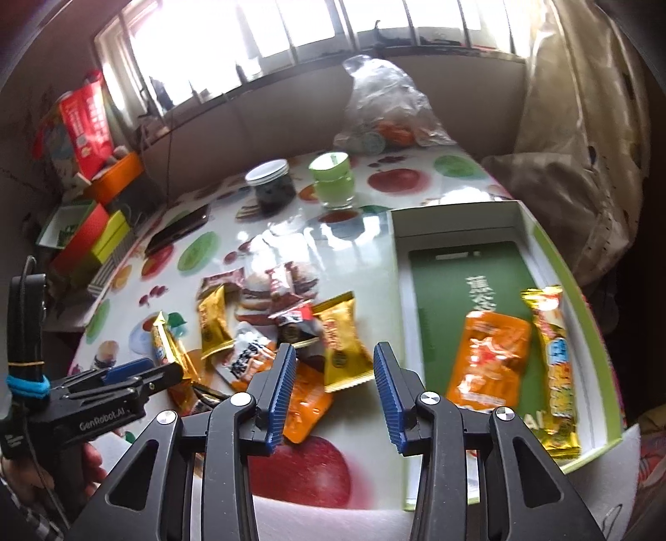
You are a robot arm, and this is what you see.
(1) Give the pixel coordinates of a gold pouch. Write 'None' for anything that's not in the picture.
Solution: (344, 346)
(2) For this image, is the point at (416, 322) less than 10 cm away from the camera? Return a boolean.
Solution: False
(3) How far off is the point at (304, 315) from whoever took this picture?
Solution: The point at (304, 315) is at a depth of 20.7 cm.
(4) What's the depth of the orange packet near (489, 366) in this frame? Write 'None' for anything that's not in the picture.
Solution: The orange packet near (489, 366) is at a depth of 14.4 cm.
